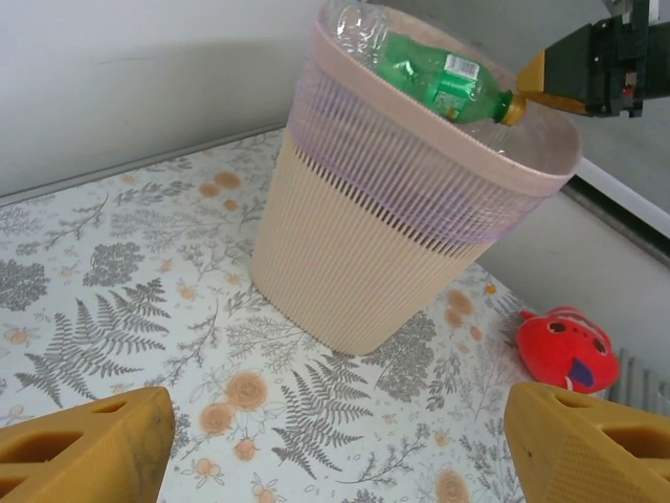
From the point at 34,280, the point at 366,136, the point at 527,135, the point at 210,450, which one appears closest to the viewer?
the point at 366,136

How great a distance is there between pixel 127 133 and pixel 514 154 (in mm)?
508

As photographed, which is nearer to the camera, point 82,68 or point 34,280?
point 34,280

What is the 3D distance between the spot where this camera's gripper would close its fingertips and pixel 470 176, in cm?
23.8

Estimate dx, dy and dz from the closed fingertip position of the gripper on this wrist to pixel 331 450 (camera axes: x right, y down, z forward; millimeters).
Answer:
(-1, 161, 313)

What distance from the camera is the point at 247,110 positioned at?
750 mm

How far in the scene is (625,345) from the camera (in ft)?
2.46

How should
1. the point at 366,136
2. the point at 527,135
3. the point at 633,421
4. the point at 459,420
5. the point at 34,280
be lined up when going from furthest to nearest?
the point at 459,420
the point at 527,135
the point at 34,280
the point at 366,136
the point at 633,421

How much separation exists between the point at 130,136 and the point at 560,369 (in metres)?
0.66

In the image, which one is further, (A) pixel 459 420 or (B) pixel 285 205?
(A) pixel 459 420

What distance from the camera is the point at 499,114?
1.306 ft

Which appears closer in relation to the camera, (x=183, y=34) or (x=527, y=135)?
(x=527, y=135)

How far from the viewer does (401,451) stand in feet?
1.42

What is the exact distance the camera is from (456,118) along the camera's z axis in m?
0.39

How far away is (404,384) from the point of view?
49.3cm

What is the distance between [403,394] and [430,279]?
0.574ft

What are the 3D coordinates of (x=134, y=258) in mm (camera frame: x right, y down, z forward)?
(-223, 8, 467)

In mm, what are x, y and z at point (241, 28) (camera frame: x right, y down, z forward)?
(-132, -330, 606)

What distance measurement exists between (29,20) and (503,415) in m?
0.68

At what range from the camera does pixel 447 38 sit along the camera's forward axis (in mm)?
463

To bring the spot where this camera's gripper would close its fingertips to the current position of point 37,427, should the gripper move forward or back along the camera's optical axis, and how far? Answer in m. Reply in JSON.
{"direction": "back", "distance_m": 0.021}

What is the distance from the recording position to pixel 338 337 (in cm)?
47.1

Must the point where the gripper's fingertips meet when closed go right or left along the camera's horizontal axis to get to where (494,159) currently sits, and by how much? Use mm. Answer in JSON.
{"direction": "right", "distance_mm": 109}

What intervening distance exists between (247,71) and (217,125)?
0.340 feet

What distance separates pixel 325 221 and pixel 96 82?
34.0cm

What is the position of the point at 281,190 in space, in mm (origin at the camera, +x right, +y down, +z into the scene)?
(-49, -61, 407)

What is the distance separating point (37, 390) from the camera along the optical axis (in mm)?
344
